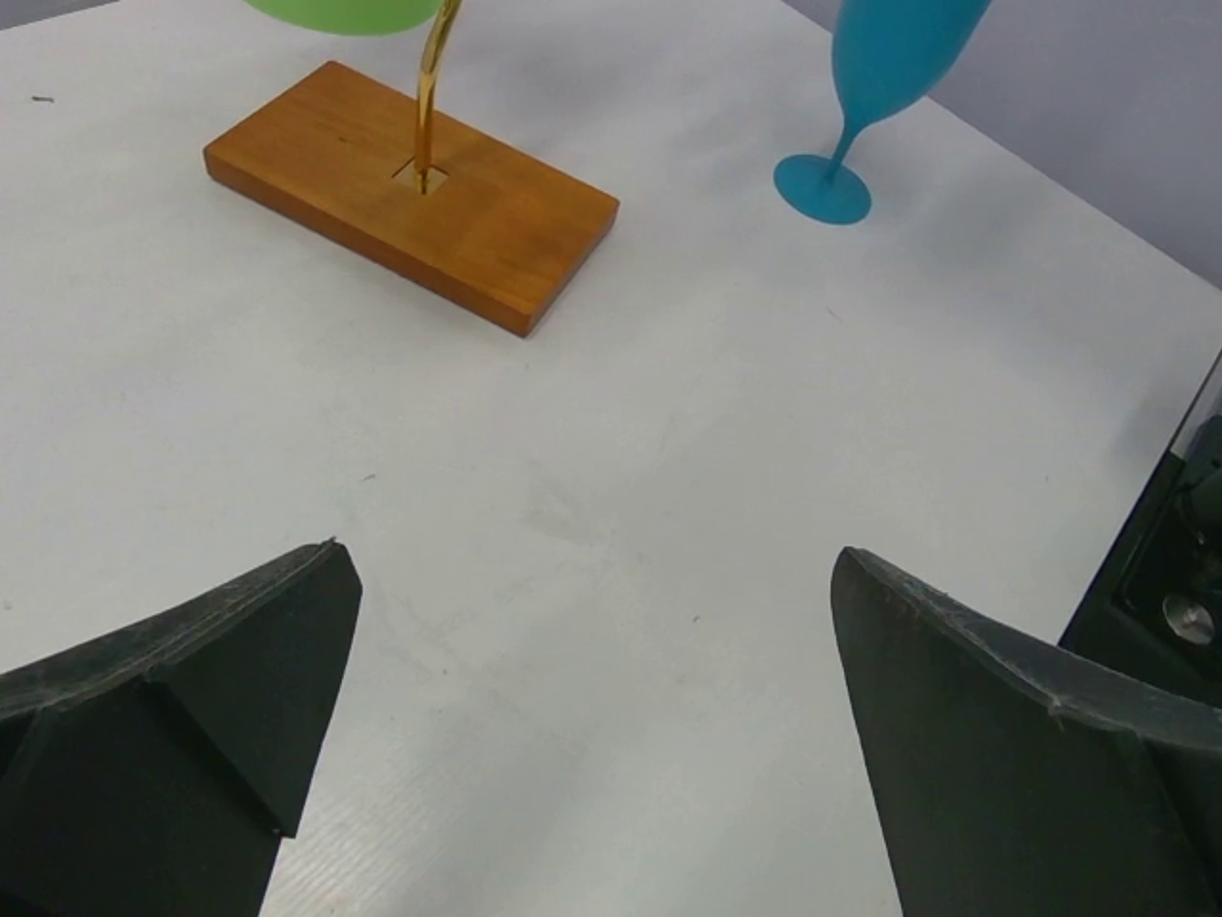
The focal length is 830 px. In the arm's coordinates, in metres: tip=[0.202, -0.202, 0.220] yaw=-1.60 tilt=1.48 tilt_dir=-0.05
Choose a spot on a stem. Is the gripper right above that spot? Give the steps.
Stem: at (422, 153)
Spot straight below the gripper: (488, 811)
Offset right in the picture ≈ -0.075 m
Offset up in the picture ≈ 0.344 m
Picture right, in the arm's axes = (cos(yaw), sin(yaw)) = (cos(-1.60), sin(-1.60)) = (-0.029, -1.000)
Picture up, in the arm's axes = (-sin(yaw), cos(yaw)) = (1.000, -0.029)
Move = offset right * picture right + offset up * picture up = -0.075 * (-0.029, -1.000) + 0.344 * (1.000, -0.029) = (0.346, 0.065) m
Target = tip + move = (0.202, -0.202) + (0.346, 0.065) = (0.548, -0.137) m
Length of the move = sqrt(0.346^2 + 0.065^2) = 0.352 m
Lined up (within 0.02 m)? 0.352 >= 0.02, so no
